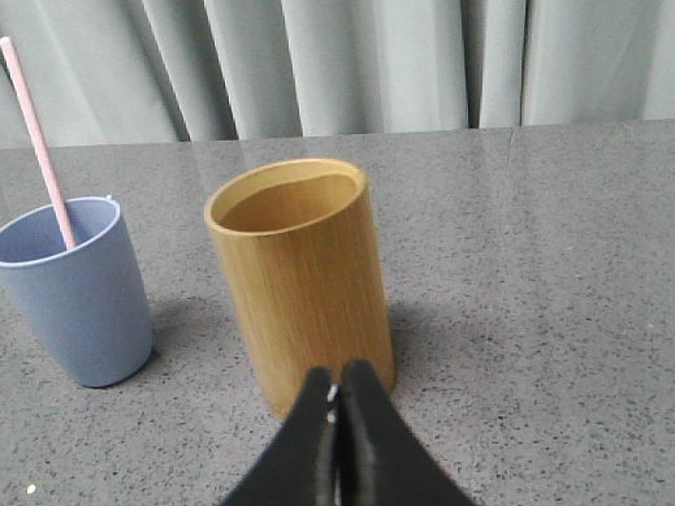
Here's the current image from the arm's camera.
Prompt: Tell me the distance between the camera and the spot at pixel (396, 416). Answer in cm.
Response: 9.2

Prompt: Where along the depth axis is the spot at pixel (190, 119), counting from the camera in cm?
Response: 76.5

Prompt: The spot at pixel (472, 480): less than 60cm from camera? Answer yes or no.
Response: yes

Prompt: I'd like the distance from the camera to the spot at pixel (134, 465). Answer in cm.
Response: 35.5

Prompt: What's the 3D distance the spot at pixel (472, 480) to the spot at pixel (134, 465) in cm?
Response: 18.1

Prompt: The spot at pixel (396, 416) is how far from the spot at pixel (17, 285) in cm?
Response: 32.5

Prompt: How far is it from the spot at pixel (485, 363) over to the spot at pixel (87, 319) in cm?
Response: 23.3

